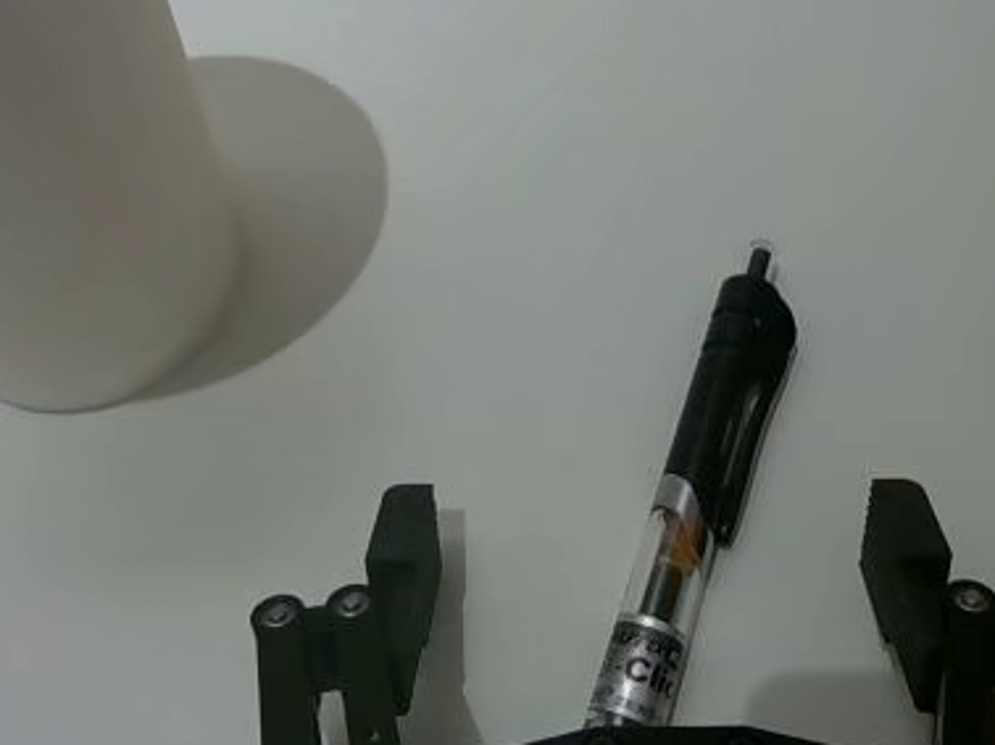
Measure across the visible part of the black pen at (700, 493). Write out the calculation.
Actual size ≈ 1.6 cm
Endpoints: (662, 481), (744, 507)
Size in pixels = sqrt((744 - 662)^2 + (507 - 481)^2) = 86 px
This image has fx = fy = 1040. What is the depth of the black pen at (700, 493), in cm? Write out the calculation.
Distance = focal length * actual size / size in pixels = 1040 * 1.6 / 86 = 19.3 cm
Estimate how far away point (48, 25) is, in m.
0.136
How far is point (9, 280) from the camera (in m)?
0.159
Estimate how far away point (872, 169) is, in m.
0.228
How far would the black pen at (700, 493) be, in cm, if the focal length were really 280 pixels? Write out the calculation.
Distance = focal length * actual size / size in pixels = 280 * 1.6 / 86 = 5.2 cm
